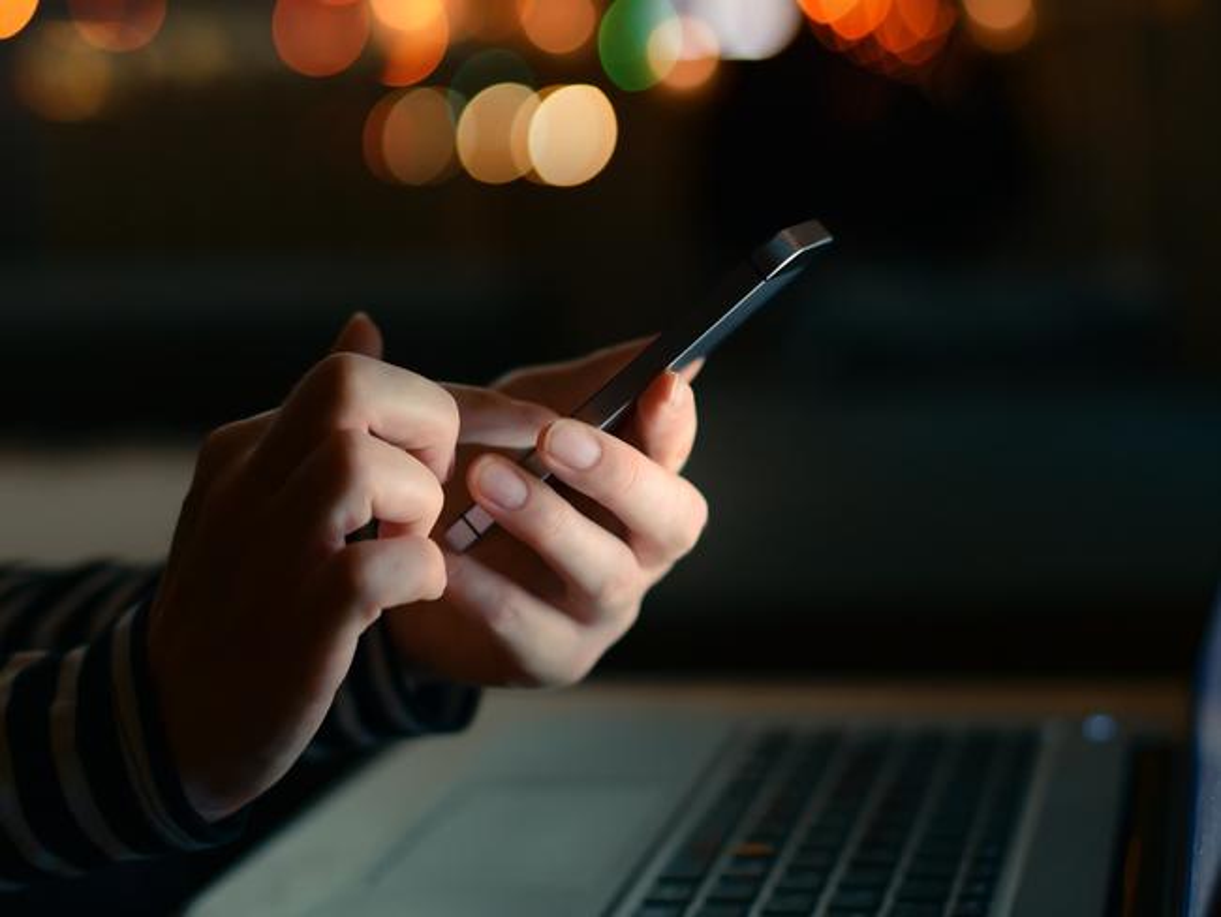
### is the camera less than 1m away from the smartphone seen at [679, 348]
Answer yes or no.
yes

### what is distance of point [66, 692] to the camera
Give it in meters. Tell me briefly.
Point [66, 692] lies at roughly 0.713m from the camera.

